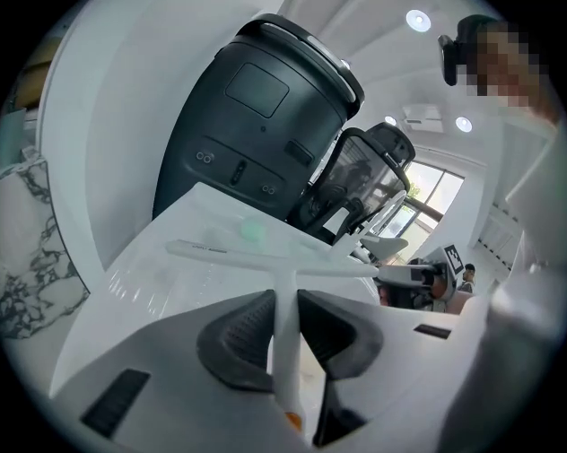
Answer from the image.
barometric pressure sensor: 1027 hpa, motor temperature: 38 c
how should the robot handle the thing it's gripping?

keep a steady grip on its stem and move slowly so the long crosspiece doesn't bump anything.

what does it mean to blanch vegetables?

boil them briefly, then cool in ice water

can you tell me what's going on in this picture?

a gripper is holding a white t-shaped object over a white surface in a bright room, with big dark equipment behind it.

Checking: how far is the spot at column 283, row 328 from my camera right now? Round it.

10 cm

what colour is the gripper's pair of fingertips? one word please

black

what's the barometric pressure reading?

the barometric pressure is 1027 hpa.

